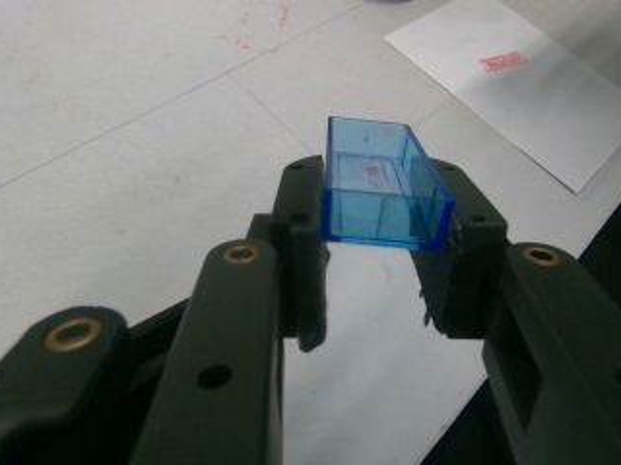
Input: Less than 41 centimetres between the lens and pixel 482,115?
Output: Yes.
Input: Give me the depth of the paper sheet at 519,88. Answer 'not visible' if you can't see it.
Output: 25.4 centimetres.
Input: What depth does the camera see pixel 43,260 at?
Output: 17.6 centimetres.
